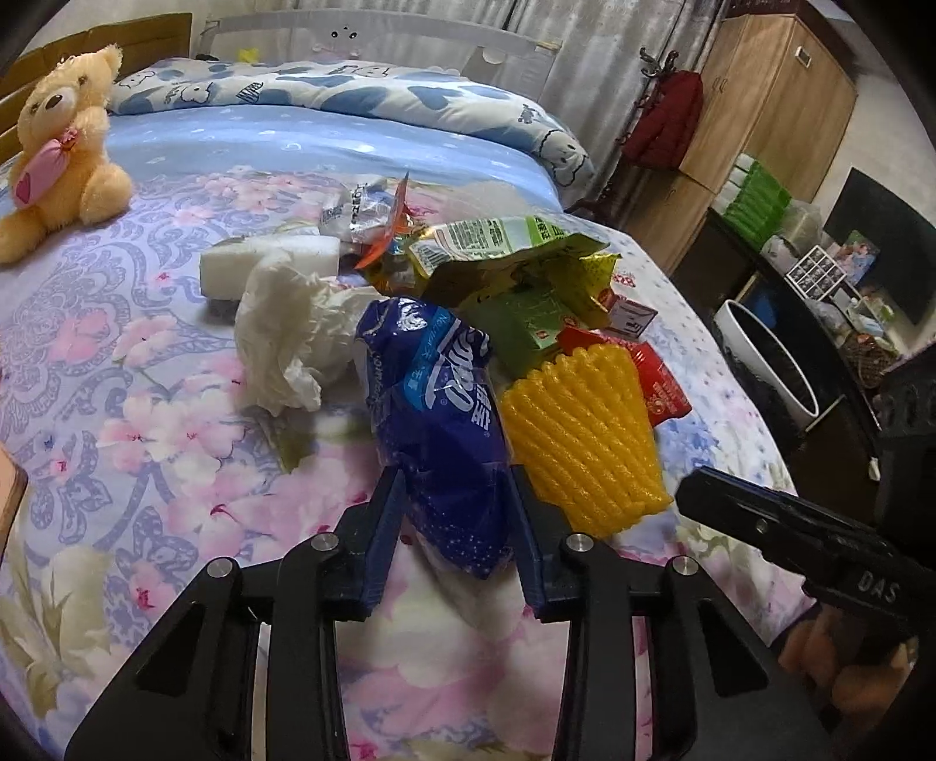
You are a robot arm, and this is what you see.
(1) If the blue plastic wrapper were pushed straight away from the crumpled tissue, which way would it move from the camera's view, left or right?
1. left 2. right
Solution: 2
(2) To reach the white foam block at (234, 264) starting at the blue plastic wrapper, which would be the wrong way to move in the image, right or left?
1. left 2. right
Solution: 2
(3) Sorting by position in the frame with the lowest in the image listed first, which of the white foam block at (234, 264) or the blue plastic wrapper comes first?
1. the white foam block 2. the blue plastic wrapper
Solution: 2
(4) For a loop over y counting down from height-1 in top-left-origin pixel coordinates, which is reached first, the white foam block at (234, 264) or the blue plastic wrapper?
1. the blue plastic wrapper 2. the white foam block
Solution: 1
